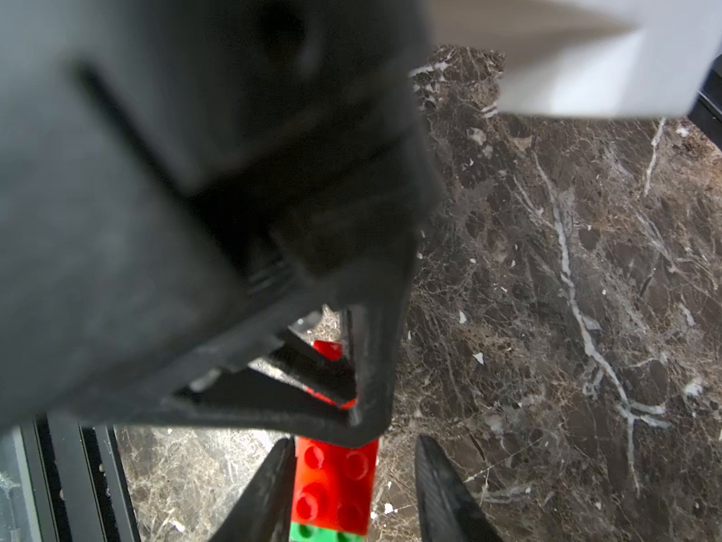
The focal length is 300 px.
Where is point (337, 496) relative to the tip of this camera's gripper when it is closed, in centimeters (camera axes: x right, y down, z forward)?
(-0.6, 2.3, 1.3)

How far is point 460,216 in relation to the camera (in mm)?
237

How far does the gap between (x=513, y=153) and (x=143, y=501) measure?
35.6 cm

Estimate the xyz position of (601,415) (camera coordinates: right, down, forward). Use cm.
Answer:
(16.3, 9.1, 20.9)

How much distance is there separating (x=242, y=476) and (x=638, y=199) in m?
0.344

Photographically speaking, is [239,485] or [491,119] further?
[491,119]

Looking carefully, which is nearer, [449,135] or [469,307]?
[469,307]

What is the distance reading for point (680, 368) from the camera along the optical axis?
216 mm

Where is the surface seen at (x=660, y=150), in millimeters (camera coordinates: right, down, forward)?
(235, -88, 249)

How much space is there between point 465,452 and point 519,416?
44 mm

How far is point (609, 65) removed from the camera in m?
0.048

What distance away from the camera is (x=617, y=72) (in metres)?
0.048

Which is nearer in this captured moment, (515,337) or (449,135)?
(515,337)

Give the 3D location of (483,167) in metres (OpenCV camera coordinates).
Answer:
(0.096, -0.076, 0.245)

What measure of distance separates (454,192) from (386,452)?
18.3 centimetres

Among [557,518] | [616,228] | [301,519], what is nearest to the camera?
[301,519]

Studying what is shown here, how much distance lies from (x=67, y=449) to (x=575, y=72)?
31.5 centimetres

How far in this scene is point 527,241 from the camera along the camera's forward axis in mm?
233

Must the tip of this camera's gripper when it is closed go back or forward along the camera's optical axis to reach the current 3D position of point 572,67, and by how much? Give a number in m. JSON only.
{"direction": "back", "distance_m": 0.043}

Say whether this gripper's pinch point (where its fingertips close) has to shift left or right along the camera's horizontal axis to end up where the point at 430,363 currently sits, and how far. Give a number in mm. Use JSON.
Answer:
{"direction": "right", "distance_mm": 51}

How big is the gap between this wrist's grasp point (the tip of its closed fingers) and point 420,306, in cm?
14.0

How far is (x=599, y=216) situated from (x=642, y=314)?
72 millimetres

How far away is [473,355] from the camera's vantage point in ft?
0.709

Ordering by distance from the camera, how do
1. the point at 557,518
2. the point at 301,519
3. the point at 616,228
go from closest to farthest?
the point at 301,519, the point at 557,518, the point at 616,228

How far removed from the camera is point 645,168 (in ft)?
0.807

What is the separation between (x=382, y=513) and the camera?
0.638ft

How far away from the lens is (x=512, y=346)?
218 mm
